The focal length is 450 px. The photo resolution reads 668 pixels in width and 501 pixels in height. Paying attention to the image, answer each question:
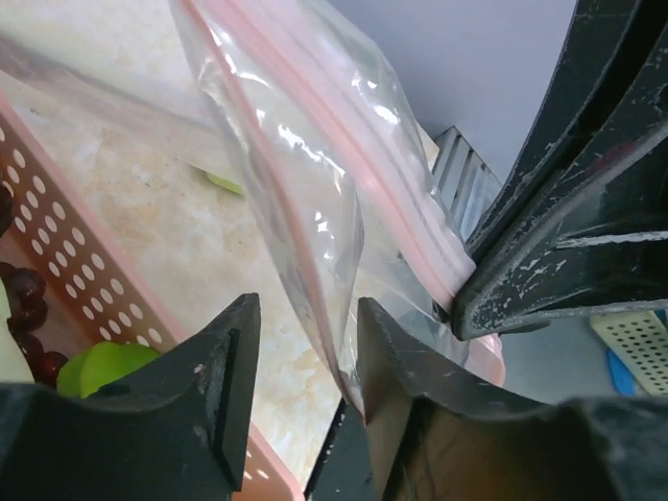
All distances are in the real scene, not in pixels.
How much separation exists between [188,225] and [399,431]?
10.96 inches

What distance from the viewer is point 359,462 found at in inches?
13.81

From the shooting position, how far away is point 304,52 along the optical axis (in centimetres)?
9.3

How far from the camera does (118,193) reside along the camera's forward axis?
299mm

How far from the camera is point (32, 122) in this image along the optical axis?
0.906ft

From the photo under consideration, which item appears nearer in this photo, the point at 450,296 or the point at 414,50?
the point at 450,296

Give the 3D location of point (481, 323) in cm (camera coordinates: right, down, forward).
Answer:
(4.1, 2.0, 12.7)

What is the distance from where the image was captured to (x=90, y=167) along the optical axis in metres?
0.292

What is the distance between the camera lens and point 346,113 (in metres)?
0.098

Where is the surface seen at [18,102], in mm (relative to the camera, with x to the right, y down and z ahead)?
(-203, -95, 275)

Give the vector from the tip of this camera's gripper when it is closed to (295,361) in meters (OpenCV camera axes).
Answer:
(-0.020, 0.067, 0.199)

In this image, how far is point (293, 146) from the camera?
10.3 centimetres

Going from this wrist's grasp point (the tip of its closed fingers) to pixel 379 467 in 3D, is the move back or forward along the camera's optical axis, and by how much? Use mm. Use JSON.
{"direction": "back", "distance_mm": 46}

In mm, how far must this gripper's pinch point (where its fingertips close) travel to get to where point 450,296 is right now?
48

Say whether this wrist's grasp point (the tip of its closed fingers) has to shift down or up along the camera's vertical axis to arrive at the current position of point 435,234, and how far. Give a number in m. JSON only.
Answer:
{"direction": "up", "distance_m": 0.023}

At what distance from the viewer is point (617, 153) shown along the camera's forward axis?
12.0cm

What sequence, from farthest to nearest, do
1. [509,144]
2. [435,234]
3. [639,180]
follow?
[509,144] → [639,180] → [435,234]

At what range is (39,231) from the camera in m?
0.221

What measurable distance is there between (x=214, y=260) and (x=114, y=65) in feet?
0.551

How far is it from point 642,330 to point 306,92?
743 mm

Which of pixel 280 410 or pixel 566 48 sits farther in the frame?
pixel 280 410

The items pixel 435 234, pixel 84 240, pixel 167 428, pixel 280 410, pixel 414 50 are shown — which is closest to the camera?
pixel 167 428

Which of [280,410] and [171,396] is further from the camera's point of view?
[280,410]

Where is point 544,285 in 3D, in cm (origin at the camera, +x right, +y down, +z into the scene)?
(6.1, 1.0, 13.5)

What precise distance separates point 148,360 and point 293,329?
155mm

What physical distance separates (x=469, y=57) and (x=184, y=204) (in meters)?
0.443

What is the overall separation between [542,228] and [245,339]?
3.34 inches
